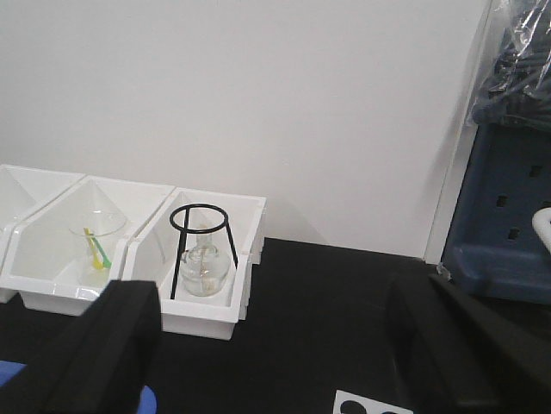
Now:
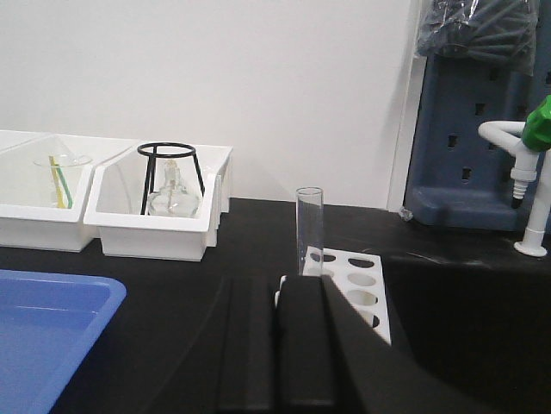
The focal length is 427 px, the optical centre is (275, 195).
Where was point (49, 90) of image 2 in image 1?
[84, 127]
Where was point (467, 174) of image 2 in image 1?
[514, 234]
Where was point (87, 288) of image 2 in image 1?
hidden
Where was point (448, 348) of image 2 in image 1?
out of view
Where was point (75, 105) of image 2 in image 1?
[110, 142]
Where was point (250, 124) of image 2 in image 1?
[285, 169]
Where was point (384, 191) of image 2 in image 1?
[423, 239]
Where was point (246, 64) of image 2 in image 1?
[283, 110]
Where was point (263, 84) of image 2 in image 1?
[300, 130]
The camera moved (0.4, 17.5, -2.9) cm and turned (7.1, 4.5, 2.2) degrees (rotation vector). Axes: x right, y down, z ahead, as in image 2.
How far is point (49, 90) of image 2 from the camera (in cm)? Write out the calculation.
Same point in image 1: (84, 127)
Lens distortion: small
With the camera's turn undone = (84, 127) rotated by (-7.1, -4.5, -2.2) degrees = (43, 187)
Parallax in y = 187 - 90 = 97 px
Pixels from centre = 187 - 195 = -8 px
Depth = (focal length * move down - pixels from centre * move ahead) / parallax = (427 * 17.5 - (-8) * (-2.9)) / 97 = (7472.5 - 23.2) / 97 = 7449.3 / 97 = 76.8 cm
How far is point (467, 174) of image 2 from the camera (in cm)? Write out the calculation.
Same point in image 1: (514, 234)
Lens distortion: small
With the camera's turn undone = (514, 234) rotated by (-7.1, -4.5, -2.2) degrees = (478, 277)
Parallax in y = 277 - 174 = 103 px
Pixels from centre = 277 - 195 = 82 px
Depth = (focal length * move down - pixels from centre * move ahead) / parallax = (427 * 17.5 - 82 * (-2.9)) / 103 = (7472.5 - (-237.8)) / 103 = 7710.3 / 103 = 74.9 cm
